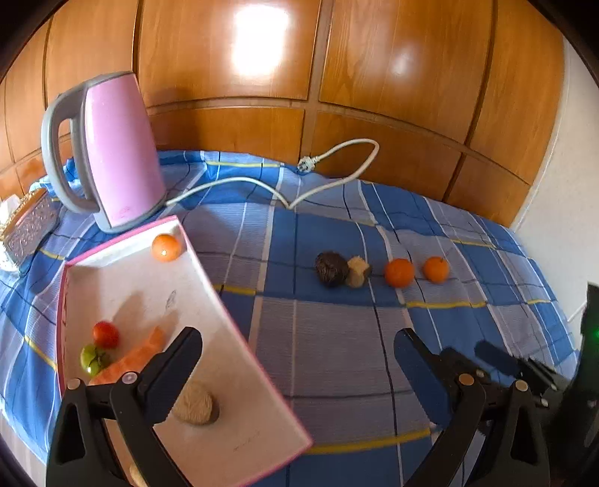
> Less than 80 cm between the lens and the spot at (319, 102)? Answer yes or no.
yes
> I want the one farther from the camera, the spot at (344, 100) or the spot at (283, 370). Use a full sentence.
Looking at the spot at (344, 100) and the spot at (283, 370), the one further back is the spot at (344, 100).
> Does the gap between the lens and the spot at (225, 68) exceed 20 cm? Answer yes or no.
yes
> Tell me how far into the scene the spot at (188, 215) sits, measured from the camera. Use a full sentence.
Relative to the camera, the spot at (188, 215) sits at a depth of 31.8 cm.
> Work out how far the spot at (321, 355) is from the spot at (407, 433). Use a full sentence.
Measured point to point, the spot at (321, 355) and the spot at (407, 433) are 11.4 cm apart.
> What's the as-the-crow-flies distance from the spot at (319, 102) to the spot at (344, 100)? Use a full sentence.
The real-world distance between the spot at (319, 102) and the spot at (344, 100) is approximately 5.0 cm.
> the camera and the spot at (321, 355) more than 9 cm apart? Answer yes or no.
yes
